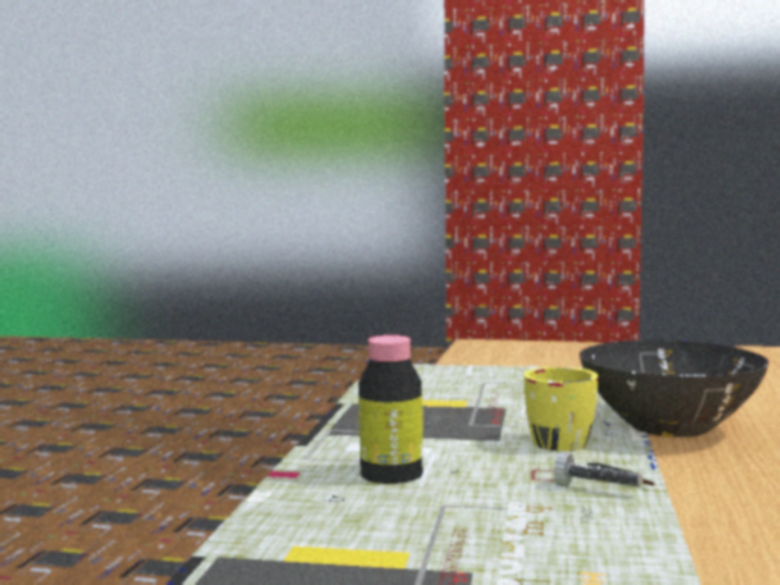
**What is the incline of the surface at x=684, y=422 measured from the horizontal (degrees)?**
46°.

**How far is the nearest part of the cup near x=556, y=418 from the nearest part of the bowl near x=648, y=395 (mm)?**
7mm.

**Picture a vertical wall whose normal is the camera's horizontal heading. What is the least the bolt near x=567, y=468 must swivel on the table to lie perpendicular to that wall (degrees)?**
61°.

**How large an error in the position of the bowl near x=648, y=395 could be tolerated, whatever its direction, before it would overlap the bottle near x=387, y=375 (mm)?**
166mm.

